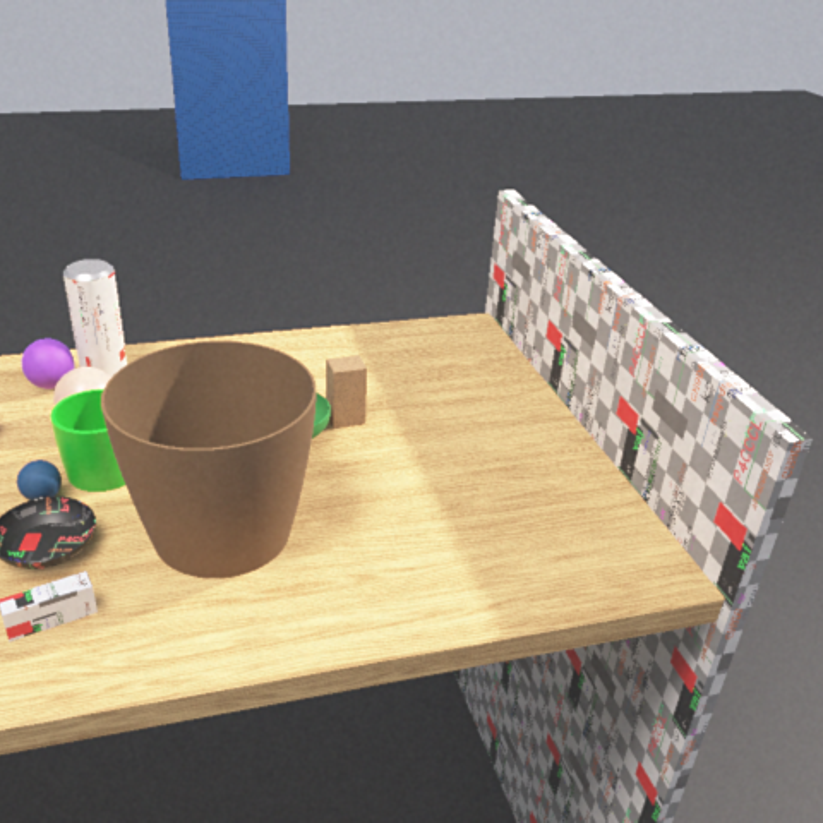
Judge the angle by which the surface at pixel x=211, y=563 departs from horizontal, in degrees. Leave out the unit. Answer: 77
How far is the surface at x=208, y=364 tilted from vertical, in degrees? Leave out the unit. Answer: 5
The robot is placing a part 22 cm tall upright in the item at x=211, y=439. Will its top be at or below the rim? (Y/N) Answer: N
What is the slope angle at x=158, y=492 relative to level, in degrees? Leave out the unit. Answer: 82
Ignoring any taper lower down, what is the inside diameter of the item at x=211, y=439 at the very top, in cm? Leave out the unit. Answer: 17
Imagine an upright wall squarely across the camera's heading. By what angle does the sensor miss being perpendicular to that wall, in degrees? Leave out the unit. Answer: 58
